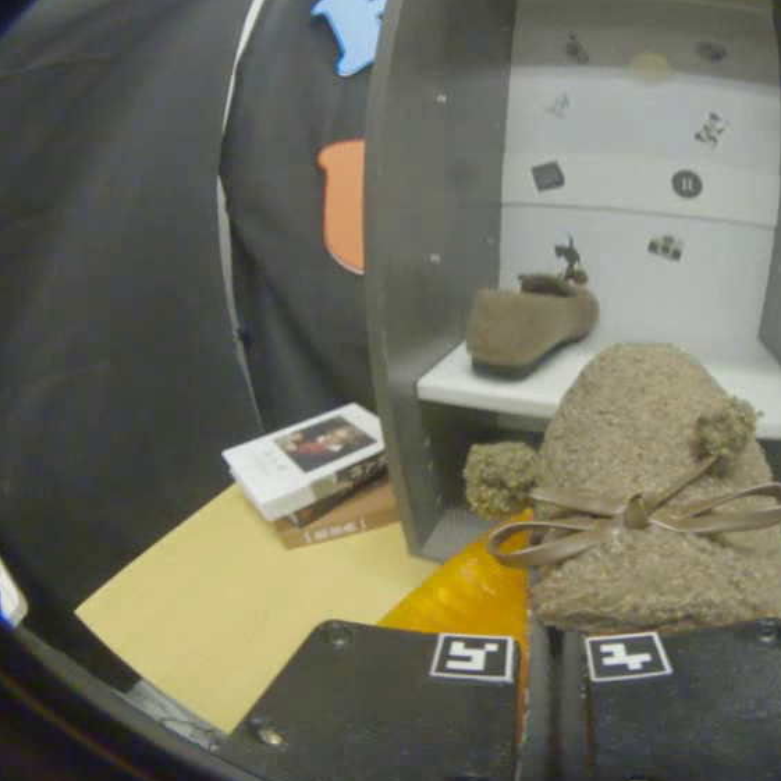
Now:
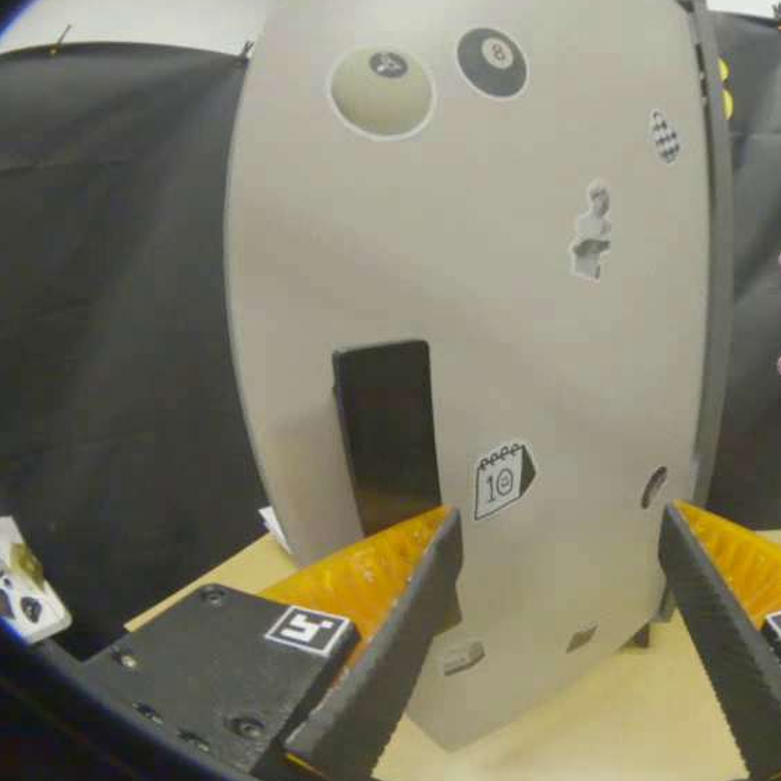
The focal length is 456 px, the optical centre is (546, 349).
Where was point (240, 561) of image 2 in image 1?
[200, 524]
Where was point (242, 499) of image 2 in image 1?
[202, 439]
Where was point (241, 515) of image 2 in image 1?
[199, 461]
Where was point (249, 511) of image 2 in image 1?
[210, 455]
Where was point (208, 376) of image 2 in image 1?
[169, 293]
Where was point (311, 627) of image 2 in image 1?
on the gripper
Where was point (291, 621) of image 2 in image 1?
on the gripper
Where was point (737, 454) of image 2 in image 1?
out of view
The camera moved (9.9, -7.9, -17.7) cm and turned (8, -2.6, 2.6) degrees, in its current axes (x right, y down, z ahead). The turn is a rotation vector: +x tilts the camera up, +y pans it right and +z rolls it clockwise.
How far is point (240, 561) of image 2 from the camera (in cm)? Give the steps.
Match in image 1: (200, 524)
Lens distortion: too large to triangulate
Depth: about 65.8 cm
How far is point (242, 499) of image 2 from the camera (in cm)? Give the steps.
Match in image 1: (202, 439)
Lens distortion: too large to triangulate
Depth: about 99.7 cm
